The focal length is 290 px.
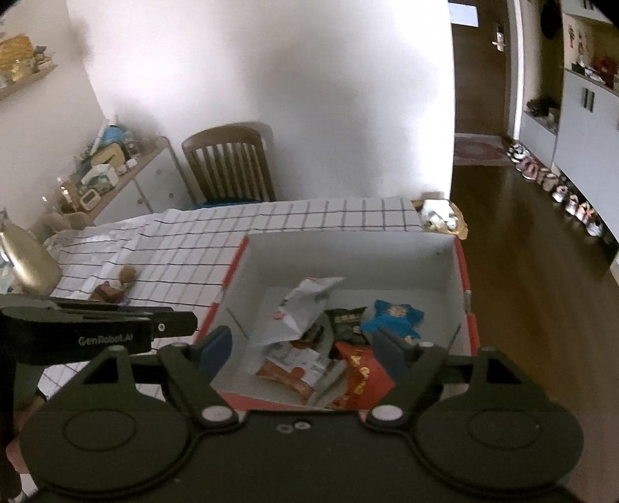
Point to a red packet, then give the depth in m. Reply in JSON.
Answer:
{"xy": [364, 375], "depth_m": 0.259}

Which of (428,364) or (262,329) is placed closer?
(428,364)

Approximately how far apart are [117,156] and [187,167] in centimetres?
37.1

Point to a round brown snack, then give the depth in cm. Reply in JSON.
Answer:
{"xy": [128, 275], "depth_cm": 53.1}

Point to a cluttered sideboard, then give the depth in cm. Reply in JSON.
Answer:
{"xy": [116, 174], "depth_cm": 98.1}

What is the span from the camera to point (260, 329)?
405mm

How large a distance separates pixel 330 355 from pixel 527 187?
7.432 ft

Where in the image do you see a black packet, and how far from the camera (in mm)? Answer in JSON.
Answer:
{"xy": [346, 321], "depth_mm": 349}

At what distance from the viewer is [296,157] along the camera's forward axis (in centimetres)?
122.0

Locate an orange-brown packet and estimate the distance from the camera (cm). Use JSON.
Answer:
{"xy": [110, 292], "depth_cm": 48.0}

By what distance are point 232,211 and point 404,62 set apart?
0.849m

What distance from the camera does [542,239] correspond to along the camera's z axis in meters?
1.319

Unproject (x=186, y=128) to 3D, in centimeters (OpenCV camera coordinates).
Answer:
(-55.2, -63.9, 116.0)

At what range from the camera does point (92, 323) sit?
10.8cm

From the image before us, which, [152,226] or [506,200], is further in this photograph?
[506,200]

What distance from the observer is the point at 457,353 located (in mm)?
268

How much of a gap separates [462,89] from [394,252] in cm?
265.4

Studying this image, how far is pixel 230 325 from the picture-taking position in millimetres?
345

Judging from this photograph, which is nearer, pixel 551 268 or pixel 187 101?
pixel 187 101

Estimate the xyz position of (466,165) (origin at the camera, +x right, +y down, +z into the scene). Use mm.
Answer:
(1322, -816, 1990)

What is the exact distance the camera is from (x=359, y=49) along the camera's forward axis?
82.8 centimetres

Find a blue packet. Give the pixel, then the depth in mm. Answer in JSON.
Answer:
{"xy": [395, 315], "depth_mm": 317}

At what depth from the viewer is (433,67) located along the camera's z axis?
815 millimetres
